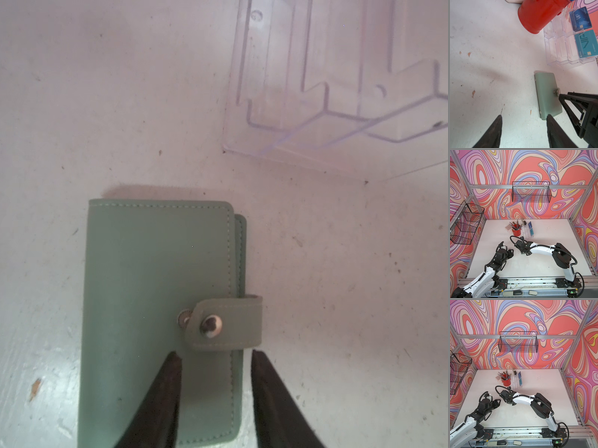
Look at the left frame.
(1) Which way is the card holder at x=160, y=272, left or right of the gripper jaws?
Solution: left
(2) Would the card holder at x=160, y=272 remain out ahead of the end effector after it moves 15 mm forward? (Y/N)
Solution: Y
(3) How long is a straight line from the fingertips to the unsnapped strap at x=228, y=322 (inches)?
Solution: 1.0 in
